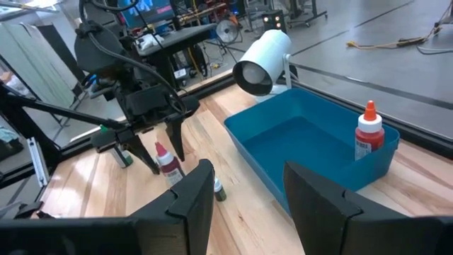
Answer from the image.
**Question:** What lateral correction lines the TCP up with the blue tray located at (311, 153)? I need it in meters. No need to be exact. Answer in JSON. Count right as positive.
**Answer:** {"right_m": 0.14}

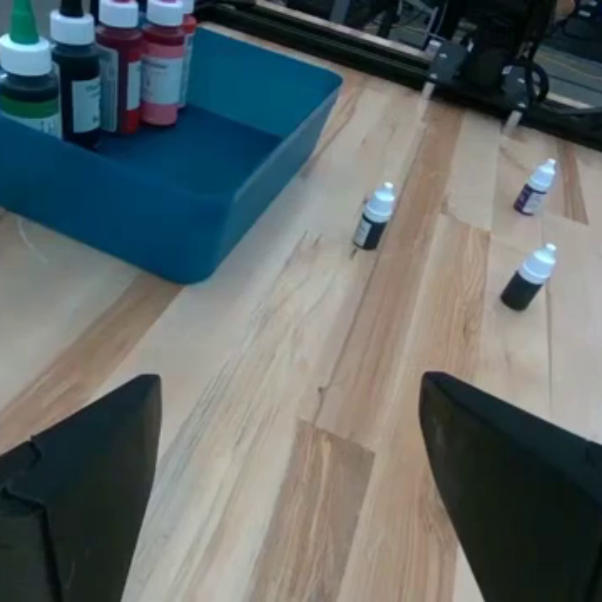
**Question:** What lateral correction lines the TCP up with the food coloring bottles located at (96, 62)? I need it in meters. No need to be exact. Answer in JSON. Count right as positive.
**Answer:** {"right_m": -0.11}

